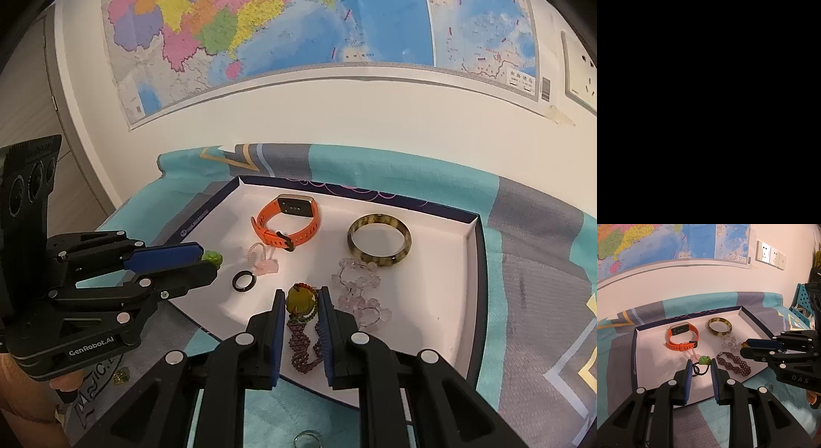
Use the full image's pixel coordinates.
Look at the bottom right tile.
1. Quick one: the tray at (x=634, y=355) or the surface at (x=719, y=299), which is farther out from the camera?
The surface at (x=719, y=299).
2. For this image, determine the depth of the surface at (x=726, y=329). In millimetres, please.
Around 261 millimetres.
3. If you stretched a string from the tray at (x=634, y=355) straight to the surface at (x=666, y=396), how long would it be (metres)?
Around 0.146 metres.
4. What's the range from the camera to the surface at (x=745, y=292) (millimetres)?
Around 373 millimetres.
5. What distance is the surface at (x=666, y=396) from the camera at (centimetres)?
Around 6.1 centimetres.
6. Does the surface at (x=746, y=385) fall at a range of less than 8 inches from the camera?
Yes.
